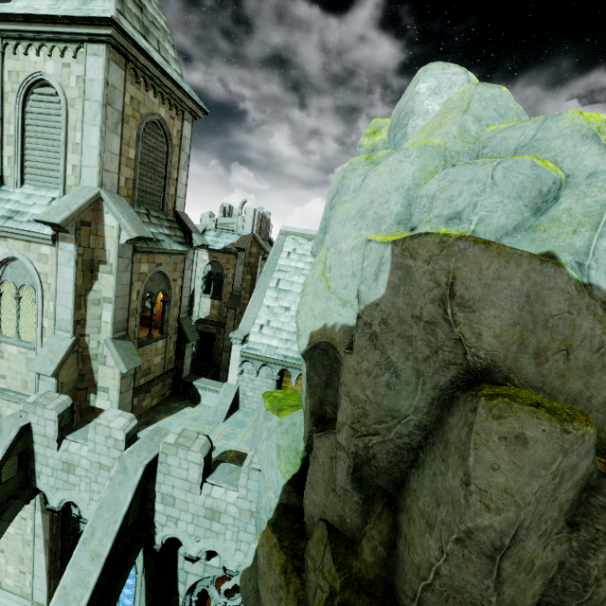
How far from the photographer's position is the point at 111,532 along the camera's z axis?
768 cm

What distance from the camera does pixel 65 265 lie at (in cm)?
995

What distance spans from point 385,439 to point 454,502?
1244 millimetres

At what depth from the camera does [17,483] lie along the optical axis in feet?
30.8

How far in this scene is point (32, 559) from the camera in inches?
441

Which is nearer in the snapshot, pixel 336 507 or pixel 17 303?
pixel 336 507

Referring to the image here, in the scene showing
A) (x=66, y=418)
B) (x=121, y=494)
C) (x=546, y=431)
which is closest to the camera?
(x=546, y=431)

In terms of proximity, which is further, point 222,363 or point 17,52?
point 222,363

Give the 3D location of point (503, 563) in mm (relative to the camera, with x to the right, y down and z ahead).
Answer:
(1930, 2514, 2920)

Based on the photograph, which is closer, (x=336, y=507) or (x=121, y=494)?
(x=336, y=507)

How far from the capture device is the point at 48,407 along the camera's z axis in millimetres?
9133

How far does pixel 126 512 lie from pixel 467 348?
9.30 meters

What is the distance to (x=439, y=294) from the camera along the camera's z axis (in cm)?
355

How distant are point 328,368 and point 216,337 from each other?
2083 cm

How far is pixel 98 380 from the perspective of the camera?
11141mm

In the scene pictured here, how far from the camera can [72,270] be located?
9922mm

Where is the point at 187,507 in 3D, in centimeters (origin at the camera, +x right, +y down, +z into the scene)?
(-328, 582, 864)

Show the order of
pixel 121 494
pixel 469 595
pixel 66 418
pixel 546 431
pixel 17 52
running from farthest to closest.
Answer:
1. pixel 17 52
2. pixel 66 418
3. pixel 121 494
4. pixel 469 595
5. pixel 546 431

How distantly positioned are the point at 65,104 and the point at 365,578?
48.5ft

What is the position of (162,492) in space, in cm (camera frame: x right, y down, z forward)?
(-407, 549, 877)

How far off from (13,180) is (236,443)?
12.7 metres

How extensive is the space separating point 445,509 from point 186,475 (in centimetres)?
759

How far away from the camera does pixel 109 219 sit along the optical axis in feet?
33.7
